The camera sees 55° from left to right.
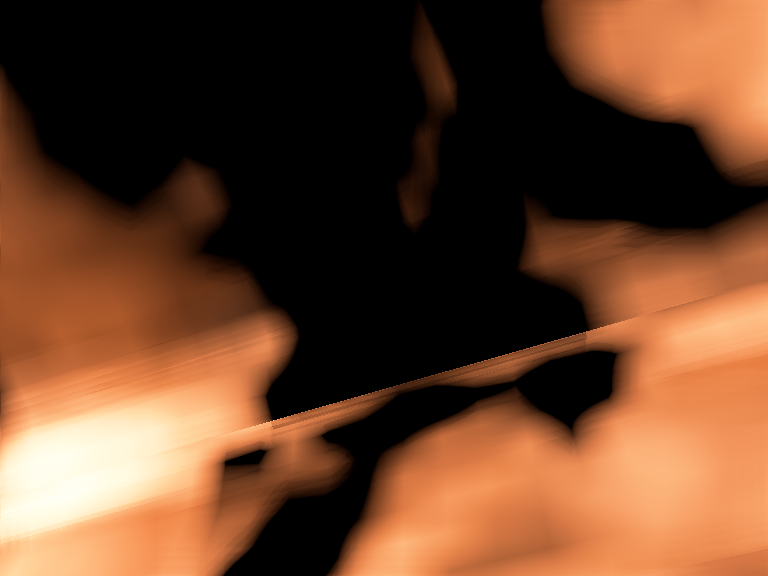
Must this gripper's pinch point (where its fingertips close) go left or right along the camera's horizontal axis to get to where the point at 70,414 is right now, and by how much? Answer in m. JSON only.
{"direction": "left", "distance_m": 0.025}

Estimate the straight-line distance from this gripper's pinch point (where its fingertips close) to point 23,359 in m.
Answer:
0.107

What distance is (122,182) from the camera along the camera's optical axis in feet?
0.143

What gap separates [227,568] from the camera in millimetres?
37

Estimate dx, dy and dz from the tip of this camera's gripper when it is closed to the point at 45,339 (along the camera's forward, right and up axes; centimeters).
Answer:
(-10.4, -2.6, 0.6)

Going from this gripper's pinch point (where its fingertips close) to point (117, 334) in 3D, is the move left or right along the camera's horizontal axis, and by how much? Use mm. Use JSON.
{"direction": "left", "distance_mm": 21}

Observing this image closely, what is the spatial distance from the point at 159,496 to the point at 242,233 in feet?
0.054

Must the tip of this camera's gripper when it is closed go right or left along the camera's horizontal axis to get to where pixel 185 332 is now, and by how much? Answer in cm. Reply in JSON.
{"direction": "left", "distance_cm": 1.7}

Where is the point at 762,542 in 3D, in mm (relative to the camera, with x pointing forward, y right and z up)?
(27, 14, -10)

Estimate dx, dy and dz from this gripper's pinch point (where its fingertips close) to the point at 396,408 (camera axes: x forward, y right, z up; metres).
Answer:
(-0.110, -0.003, 0.003)

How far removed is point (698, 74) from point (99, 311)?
0.127 ft

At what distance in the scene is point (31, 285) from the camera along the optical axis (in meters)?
0.047

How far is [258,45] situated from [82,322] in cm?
2.2

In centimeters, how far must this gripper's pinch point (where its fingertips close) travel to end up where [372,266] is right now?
10.8

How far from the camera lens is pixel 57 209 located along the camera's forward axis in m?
0.044

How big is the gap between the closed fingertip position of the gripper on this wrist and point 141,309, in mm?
107

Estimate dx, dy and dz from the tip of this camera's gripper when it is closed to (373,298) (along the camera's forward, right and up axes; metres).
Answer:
(-0.107, -0.004, 0.009)
